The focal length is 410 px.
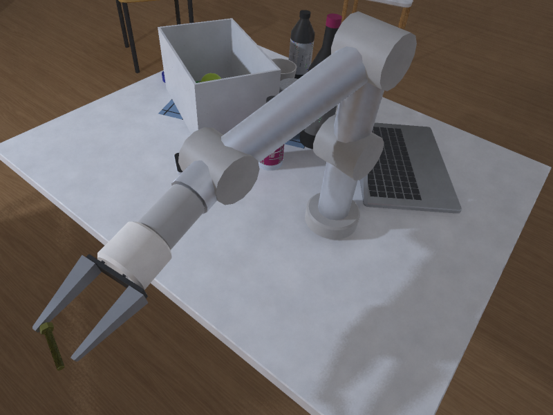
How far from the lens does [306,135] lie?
3.242 feet

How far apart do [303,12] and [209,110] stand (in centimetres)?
44.4

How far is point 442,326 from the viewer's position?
690 millimetres

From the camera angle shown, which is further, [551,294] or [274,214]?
[551,294]

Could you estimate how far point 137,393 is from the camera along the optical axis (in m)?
1.291

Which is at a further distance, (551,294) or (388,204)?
(551,294)

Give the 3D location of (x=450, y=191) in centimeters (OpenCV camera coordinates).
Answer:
(38.4, -3.4, 91.1)

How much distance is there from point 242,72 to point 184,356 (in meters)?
0.928

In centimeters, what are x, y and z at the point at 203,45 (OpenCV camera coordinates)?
(-19.8, -43.7, 111.7)

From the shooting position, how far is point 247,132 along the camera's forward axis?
577mm

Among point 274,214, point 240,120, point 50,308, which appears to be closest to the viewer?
point 50,308

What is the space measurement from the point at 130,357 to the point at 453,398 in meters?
1.064

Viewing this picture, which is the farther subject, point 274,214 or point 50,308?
point 274,214

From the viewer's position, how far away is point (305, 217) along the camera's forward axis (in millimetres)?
828

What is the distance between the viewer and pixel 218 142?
58.5cm

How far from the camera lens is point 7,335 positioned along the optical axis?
4.569ft

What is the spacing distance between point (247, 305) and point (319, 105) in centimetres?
34.7

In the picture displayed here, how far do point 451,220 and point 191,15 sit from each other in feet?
7.430

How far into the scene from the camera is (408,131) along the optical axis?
3.492ft

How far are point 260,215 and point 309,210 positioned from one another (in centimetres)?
10.3

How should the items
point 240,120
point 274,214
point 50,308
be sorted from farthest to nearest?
point 240,120
point 274,214
point 50,308

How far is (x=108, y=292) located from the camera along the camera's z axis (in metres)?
1.531

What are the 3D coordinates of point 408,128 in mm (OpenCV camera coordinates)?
(342, -204, 1073)
